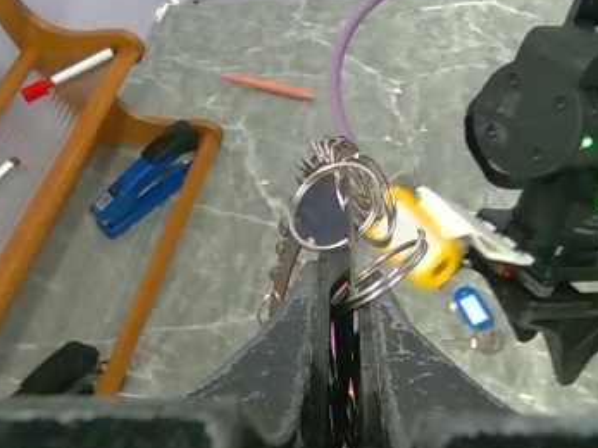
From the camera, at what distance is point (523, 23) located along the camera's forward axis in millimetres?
816

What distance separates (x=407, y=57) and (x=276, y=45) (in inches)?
7.39

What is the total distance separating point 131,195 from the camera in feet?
2.503

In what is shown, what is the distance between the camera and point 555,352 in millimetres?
416

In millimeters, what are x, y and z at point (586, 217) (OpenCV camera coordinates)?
(163, -3, 369)

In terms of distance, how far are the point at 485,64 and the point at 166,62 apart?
0.441m

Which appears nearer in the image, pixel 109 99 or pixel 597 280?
pixel 597 280

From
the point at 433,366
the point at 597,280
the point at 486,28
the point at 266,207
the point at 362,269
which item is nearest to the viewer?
the point at 433,366

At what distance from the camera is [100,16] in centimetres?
92.0

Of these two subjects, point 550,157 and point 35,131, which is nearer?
point 550,157

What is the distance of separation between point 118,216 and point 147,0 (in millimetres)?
407

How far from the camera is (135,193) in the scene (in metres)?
0.765

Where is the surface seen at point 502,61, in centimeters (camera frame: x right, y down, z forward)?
(24.4, -19.6, 78.7)

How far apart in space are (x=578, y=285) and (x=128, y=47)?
20.41 inches

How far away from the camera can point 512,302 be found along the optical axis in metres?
0.381

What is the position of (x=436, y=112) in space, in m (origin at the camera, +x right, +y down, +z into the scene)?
(0.159, -0.128, 0.766)

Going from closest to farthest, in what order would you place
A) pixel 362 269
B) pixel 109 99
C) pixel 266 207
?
pixel 362 269
pixel 109 99
pixel 266 207

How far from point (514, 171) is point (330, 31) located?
63.3cm

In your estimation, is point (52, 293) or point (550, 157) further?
point (52, 293)

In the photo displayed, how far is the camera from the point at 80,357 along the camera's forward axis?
0.620 meters

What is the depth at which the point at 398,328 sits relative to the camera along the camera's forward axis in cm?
10.9

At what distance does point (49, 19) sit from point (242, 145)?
28.0 centimetres

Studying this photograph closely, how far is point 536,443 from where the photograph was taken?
3.3cm
